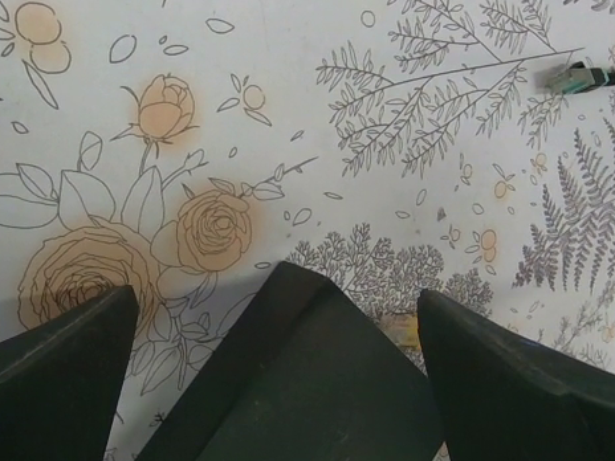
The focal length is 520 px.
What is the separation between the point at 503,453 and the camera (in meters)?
0.094

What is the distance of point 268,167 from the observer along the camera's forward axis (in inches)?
6.74

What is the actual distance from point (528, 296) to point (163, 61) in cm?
21.8

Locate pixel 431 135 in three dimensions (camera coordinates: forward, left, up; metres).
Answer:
(0.214, -0.050, 0.038)

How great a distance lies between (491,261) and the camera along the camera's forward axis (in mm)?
251

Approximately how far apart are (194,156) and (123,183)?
0.075 feet

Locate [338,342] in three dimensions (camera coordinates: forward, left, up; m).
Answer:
(0.165, -0.010, -0.035)

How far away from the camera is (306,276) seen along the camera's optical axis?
16.5cm

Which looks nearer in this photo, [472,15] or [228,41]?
[228,41]

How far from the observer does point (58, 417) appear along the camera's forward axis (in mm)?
97

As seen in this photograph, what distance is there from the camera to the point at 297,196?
180 mm

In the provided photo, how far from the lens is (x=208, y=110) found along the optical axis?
156mm

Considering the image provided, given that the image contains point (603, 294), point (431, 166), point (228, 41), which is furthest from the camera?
point (603, 294)

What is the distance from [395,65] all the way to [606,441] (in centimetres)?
15.9

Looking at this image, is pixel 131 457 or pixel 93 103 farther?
pixel 131 457

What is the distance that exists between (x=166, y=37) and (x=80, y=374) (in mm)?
94

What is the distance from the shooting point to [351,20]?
18.2 centimetres

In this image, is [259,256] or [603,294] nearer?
[259,256]

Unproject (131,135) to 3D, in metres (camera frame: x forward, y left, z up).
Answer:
(0.144, 0.049, 0.027)

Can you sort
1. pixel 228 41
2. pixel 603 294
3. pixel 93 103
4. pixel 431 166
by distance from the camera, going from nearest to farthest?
1. pixel 93 103
2. pixel 228 41
3. pixel 431 166
4. pixel 603 294

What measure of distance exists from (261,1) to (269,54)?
0.016 meters

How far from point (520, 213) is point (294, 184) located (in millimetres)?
135

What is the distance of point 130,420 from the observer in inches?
6.14
